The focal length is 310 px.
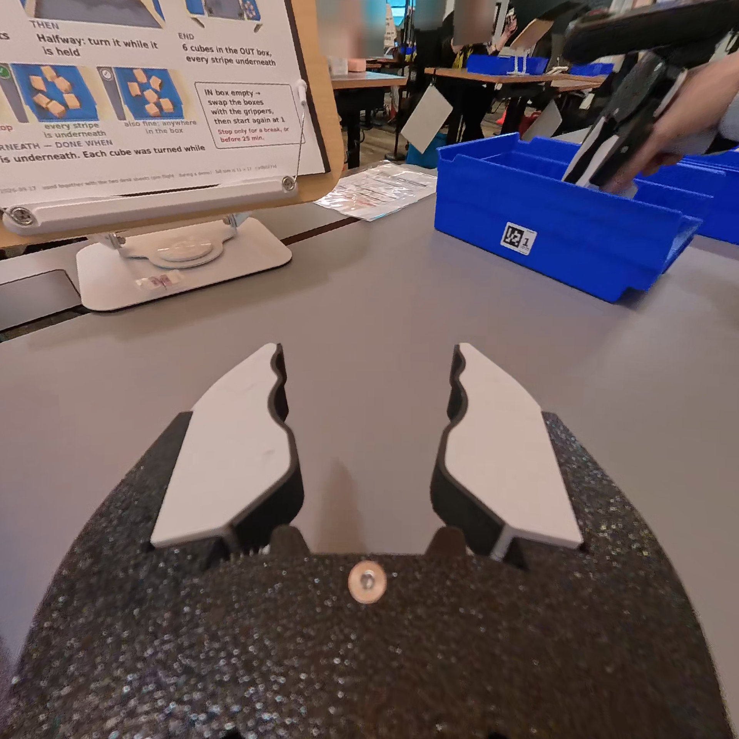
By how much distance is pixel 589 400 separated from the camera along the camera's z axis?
256mm

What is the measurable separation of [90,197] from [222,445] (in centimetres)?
27.4

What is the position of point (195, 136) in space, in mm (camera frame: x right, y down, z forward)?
(-144, -193, 256)

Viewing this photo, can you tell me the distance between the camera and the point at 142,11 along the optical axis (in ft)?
0.740

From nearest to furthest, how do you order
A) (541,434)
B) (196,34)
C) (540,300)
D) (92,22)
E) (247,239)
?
(541,434), (92,22), (196,34), (540,300), (247,239)

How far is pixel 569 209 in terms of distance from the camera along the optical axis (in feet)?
1.091

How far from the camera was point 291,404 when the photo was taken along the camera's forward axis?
0.793ft

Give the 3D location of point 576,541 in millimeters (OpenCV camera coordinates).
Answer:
(39, 32, 58)

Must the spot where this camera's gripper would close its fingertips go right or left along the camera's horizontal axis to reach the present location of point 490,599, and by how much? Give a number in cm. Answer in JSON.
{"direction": "right", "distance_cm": 1.9}

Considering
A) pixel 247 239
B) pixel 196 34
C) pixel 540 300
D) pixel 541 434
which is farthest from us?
pixel 247 239

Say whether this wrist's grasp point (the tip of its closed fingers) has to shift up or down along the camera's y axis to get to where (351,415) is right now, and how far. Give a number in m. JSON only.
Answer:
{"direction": "down", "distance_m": 0.046}

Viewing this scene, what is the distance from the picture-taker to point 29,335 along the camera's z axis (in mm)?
283

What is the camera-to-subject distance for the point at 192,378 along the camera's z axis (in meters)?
0.255

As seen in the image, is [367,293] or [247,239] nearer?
[367,293]

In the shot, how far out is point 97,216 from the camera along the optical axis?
0.745 ft

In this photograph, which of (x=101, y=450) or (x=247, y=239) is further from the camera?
(x=247, y=239)

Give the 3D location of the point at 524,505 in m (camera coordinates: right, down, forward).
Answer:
(0.032, 0.028, 0.064)

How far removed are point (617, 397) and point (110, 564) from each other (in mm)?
325

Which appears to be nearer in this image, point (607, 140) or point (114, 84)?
point (114, 84)

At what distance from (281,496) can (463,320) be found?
0.292 metres

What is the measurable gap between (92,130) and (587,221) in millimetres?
444

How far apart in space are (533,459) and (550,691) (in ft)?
0.141

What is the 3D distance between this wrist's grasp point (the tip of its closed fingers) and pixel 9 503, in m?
0.235

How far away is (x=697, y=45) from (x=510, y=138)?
26.0 centimetres

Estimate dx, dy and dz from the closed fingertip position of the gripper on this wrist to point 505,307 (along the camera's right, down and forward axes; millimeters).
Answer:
(151, -58, 201)

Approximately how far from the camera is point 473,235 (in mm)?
436

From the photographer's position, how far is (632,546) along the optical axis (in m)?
0.057
